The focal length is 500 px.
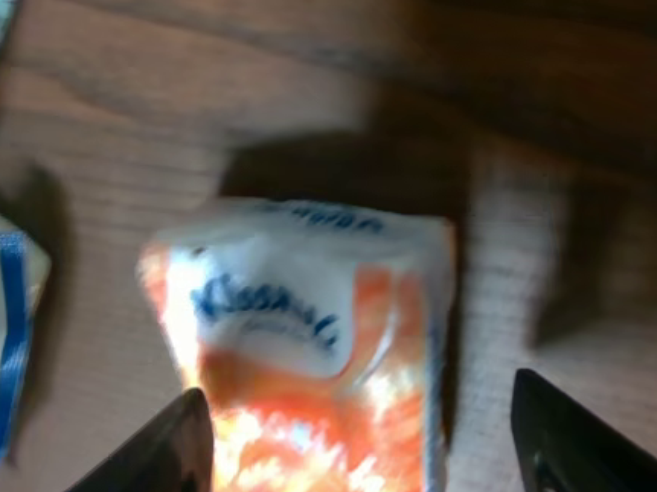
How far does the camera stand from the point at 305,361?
0.269ft

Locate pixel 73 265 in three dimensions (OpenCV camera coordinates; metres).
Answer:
(-0.067, 0.005, 0.132)

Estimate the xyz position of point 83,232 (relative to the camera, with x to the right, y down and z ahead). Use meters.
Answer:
(-0.061, -0.003, 0.126)

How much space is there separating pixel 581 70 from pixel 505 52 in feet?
0.041

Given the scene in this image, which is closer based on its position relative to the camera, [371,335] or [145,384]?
[371,335]

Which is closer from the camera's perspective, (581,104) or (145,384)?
(581,104)

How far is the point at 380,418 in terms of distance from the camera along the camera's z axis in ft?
0.272

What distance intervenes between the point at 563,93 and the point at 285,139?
51 mm

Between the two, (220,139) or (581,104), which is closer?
(581,104)

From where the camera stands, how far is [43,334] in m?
0.149

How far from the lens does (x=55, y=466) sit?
0.180 metres

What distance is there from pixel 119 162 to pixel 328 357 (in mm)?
68

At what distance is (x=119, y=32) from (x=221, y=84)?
0.024 meters

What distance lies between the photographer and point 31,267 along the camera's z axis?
12.1 cm

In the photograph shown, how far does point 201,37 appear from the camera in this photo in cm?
9.5

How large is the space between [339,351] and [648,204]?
0.059m

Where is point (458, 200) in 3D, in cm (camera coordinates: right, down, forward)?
(2.5, -0.9, 9.3)

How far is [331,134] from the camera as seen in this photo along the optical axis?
0.312ft

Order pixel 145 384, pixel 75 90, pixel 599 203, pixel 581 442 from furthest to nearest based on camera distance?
pixel 145 384, pixel 75 90, pixel 599 203, pixel 581 442

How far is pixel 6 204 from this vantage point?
0.427 feet

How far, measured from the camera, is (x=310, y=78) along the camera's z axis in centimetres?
9.2

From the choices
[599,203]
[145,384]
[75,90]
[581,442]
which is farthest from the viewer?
[145,384]
